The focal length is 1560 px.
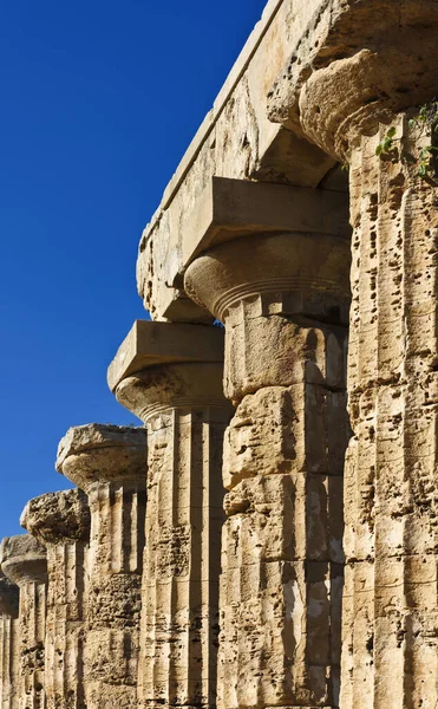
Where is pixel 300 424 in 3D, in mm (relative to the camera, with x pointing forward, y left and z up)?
(13000, -678, -585)

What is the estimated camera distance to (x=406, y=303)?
9.46 metres

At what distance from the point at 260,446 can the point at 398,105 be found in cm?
392

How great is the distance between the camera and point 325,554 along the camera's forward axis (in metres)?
12.7

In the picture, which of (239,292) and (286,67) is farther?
(239,292)

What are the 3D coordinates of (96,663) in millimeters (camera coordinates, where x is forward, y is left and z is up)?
(19688, 1547, -3890)

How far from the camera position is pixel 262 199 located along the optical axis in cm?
1288

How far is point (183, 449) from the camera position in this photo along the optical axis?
16484mm

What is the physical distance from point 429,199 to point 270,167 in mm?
3361

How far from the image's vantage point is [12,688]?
2895 cm

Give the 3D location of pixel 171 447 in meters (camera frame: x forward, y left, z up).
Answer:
(16.53, 0.50, -0.98)

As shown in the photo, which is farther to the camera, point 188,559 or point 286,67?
point 188,559

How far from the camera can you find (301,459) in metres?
12.9

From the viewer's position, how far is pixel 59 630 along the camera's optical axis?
22812 mm

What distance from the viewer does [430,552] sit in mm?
8891

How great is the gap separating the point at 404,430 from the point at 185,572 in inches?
287

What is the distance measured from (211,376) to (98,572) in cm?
482

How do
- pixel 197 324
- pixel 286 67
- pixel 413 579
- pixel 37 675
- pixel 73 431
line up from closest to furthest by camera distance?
pixel 413 579
pixel 286 67
pixel 197 324
pixel 73 431
pixel 37 675

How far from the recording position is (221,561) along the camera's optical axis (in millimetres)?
15039

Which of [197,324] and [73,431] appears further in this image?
[73,431]

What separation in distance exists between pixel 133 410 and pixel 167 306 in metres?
2.00

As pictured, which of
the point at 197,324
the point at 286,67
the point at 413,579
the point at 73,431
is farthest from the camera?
the point at 73,431

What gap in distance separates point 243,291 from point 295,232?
2.67 ft
